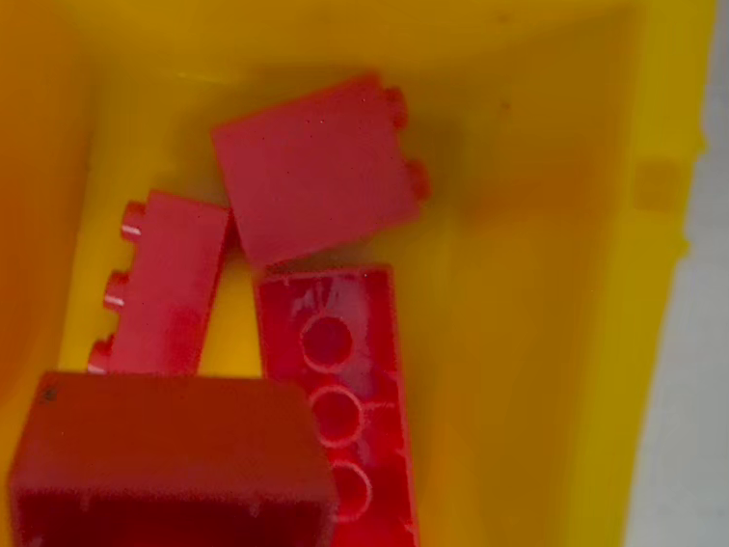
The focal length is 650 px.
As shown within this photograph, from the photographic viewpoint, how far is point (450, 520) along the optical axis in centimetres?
14.9

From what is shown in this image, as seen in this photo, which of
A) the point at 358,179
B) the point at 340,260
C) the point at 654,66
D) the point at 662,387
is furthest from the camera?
the point at 662,387

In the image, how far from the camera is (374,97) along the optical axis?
0.483ft

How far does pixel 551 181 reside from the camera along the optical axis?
0.414 ft

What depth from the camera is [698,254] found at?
19.6cm

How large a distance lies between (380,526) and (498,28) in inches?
3.99

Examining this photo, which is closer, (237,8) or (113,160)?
(237,8)

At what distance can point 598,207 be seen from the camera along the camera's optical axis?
112mm

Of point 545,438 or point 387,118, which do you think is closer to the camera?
point 545,438

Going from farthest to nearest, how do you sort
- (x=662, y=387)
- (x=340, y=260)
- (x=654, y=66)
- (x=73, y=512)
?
(x=662, y=387) → (x=340, y=260) → (x=654, y=66) → (x=73, y=512)

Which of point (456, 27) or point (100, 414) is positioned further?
point (456, 27)

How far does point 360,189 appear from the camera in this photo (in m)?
0.147

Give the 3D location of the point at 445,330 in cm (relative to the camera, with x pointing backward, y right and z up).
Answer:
(-16.9, 1.7, -1.3)

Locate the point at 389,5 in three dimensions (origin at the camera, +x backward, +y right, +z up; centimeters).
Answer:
(-11.6, 0.3, 4.3)

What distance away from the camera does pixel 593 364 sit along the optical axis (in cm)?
10.9

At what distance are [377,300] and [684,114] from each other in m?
0.069

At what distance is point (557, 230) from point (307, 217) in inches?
1.90

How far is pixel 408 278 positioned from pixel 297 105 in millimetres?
53

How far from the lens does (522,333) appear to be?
0.129 metres

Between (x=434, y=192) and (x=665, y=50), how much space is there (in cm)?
7.1

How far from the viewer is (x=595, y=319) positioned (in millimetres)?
109

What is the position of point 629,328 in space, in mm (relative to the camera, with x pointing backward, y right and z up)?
(-109, 35, -7)

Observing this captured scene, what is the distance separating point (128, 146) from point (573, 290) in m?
0.110
